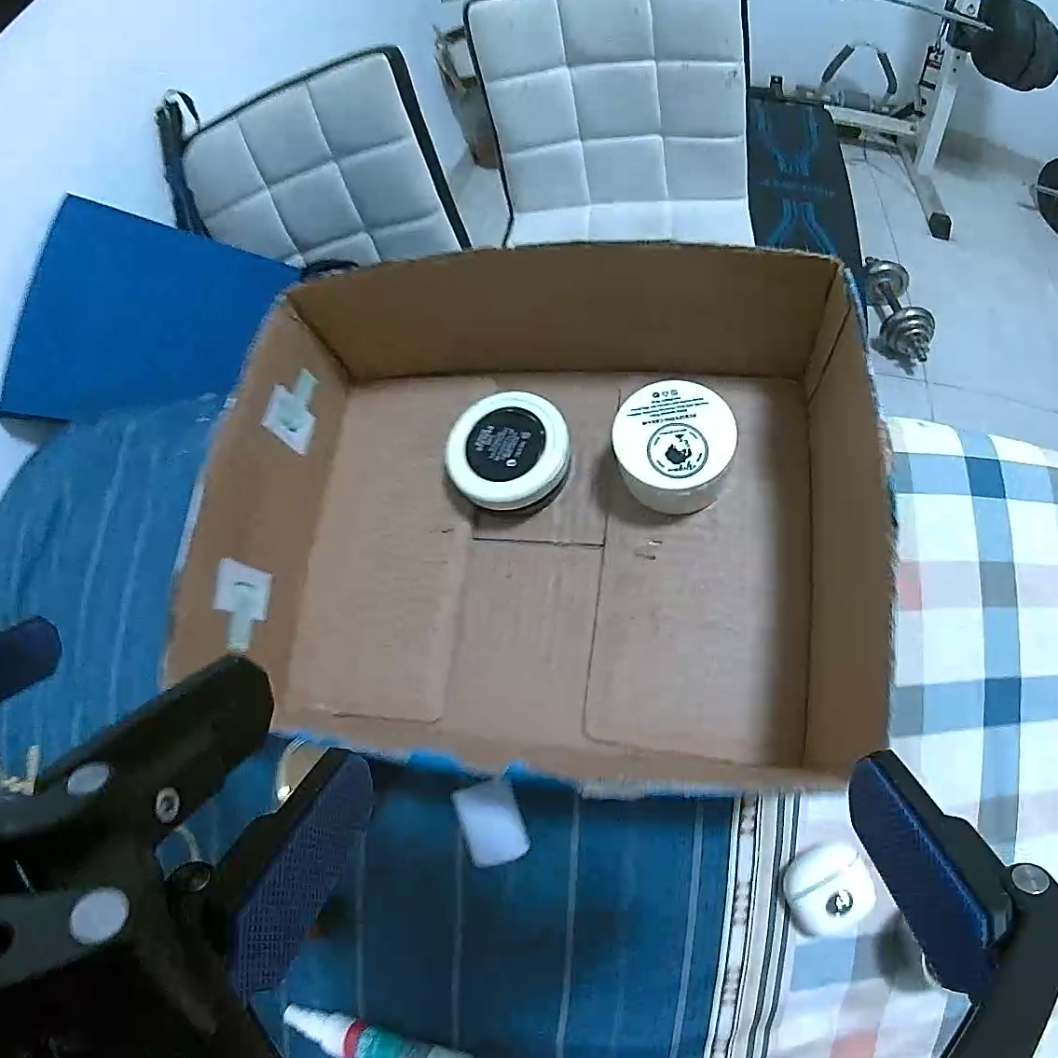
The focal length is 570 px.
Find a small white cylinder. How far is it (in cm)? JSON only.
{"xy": [672, 429], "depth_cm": 28.1}
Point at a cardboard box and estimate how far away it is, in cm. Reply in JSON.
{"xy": [595, 639], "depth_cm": 30.0}
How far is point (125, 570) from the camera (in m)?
0.34
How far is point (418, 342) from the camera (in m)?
0.32
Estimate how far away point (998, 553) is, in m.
0.29
